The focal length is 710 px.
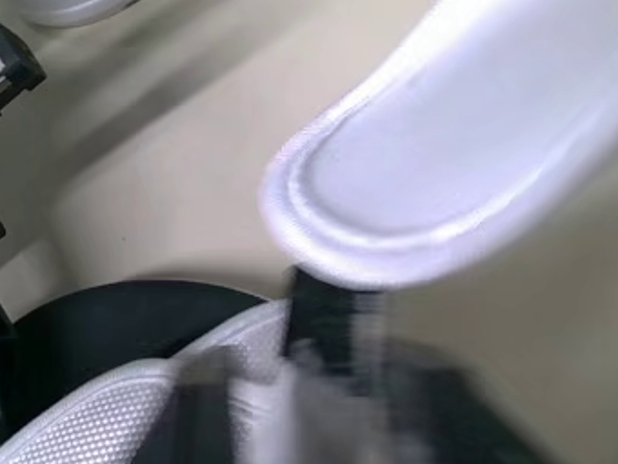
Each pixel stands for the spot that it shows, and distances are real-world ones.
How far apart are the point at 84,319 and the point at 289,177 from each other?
0.093 m

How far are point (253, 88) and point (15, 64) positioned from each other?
2.64 inches

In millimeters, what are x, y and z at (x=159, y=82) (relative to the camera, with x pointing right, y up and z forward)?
(-44, 42, 207)

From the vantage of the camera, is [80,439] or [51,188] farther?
[51,188]

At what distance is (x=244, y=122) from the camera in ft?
0.637

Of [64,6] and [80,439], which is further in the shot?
[64,6]

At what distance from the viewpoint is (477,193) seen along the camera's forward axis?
0.310ft

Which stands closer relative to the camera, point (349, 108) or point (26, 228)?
point (349, 108)

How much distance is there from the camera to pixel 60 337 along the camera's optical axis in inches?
6.43

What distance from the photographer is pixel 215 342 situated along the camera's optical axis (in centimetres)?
10.5

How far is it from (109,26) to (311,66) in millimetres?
69

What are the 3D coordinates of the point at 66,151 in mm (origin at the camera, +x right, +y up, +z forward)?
(-71, 23, 207)

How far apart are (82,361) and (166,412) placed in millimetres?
86

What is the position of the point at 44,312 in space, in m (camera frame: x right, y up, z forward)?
(-0.065, -0.019, 0.168)

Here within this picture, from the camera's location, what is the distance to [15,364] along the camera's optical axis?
0.163 meters

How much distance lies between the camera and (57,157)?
8.15 inches

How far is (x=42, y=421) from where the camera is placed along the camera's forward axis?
0.386 ft

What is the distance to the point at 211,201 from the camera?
7.41 inches

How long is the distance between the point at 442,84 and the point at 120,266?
0.375 ft

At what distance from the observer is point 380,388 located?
91 millimetres

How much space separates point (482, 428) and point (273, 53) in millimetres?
142
